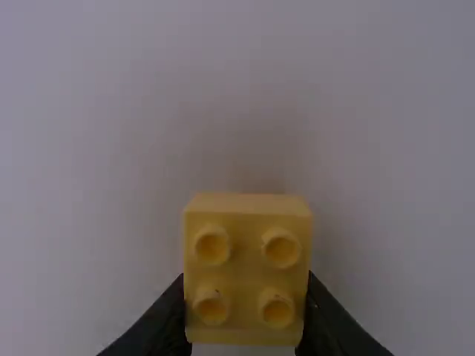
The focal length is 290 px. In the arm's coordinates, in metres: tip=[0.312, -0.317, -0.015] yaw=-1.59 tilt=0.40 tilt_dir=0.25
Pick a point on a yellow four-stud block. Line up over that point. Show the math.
Yellow four-stud block: at (246, 275)
Going straight down, the gripper lands at: (245, 285)
Error right in the picture ≈ 0.003 m
Error up in the picture ≈ 0.012 m
Picture right, in the arm's axes = (cos(yaw), sin(yaw)) = (cos(-1.59), sin(-1.59)) = (-0.019, -1.000)
Picture up, in the arm's axes = (-sin(yaw), cos(yaw)) = (1.000, -0.019)
Move = error right * picture right + error up * picture up = 0.003 * (-0.019, -1.000) + 0.012 * (1.000, -0.019) = (0.012, -0.003) m
Target = tip + move = (0.312, -0.317) + (0.012, -0.003) = (0.324, -0.320) m
Length of the move = sqrt(0.012^2 + (-0.003)^2) = 0.012 m
Lined up to begin with (within 0.02 m)? 0.012 < 0.02, so yes
